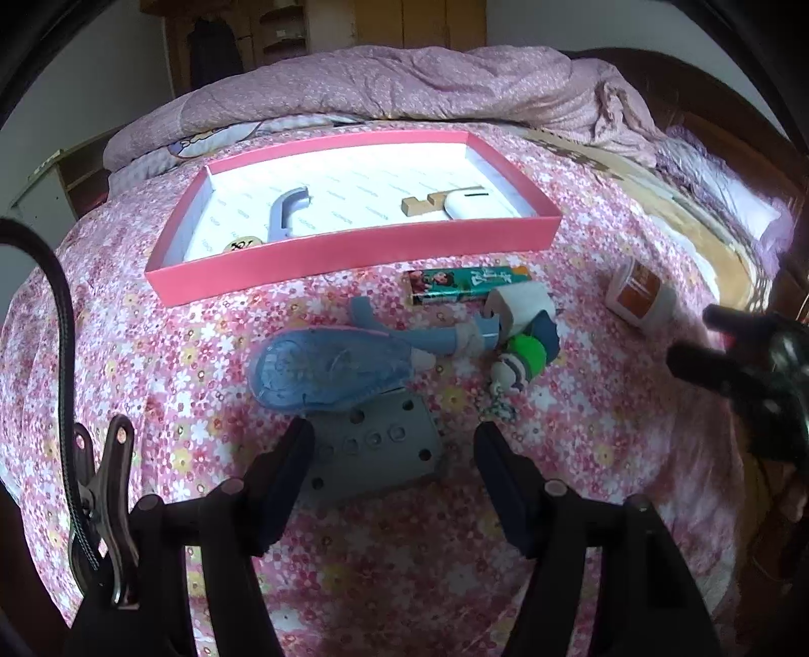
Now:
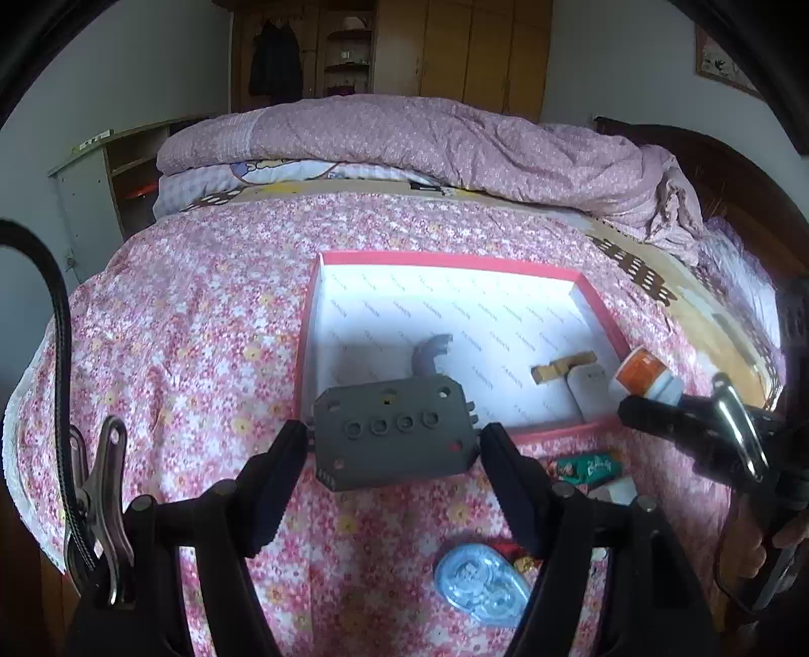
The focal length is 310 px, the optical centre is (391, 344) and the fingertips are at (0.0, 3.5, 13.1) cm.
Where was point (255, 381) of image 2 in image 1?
[146, 266]
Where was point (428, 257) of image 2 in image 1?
[300, 146]
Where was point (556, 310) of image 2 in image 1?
[445, 167]
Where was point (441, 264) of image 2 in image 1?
[315, 149]
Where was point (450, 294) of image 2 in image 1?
[325, 171]
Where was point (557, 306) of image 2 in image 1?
[448, 164]
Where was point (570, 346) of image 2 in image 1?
[456, 189]
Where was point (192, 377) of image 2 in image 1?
[106, 284]
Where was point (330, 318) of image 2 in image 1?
[212, 210]
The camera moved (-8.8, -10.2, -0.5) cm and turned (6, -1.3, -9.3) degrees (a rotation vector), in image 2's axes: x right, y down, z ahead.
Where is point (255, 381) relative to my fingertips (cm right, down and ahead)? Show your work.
In image 1: (146, 266)
Lens distortion: too large to triangulate
Depth ~ 21.0 cm
Right of the camera ~ -9.9 cm
Down from the camera ~ 2.7 cm
From the fingertips = (right, down, depth) - fingertips = (-9.9, 2.7, 21.0) - (0.0, 3.5, 13.1) = (-9.9, -0.8, 7.9) cm
Would the fingertips close on that exact spot? no
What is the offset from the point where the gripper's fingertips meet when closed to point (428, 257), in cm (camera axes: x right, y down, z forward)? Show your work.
In image 1: (300, 146)
Lens distortion: too large to triangulate
Depth ~ 27.8 cm
Right of the camera ~ 3.4 cm
Down from the camera ~ -8.1 cm
From the fingertips = (right, down, depth) - fingertips = (3.4, -8.1, 27.8) - (0.0, 3.5, 13.1) = (3.4, -11.6, 14.7) cm
Would the fingertips close on that exact spot? no
